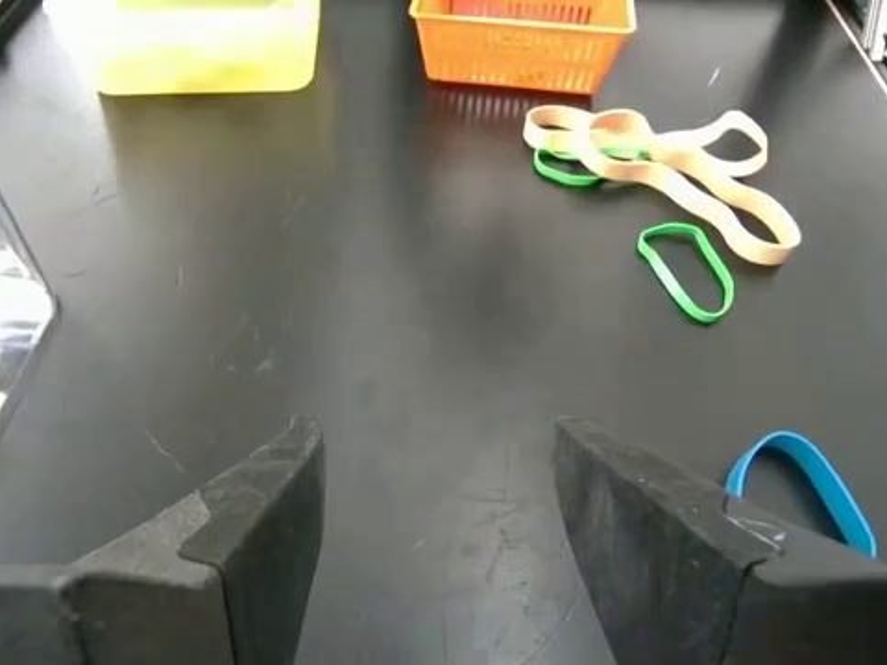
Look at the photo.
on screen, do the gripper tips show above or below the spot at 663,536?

above

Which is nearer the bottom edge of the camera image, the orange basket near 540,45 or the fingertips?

the fingertips

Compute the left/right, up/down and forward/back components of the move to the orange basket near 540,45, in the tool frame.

right by 95 millimetres, up by 106 millimetres, forward by 364 millimetres

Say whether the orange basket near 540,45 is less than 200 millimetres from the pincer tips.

no

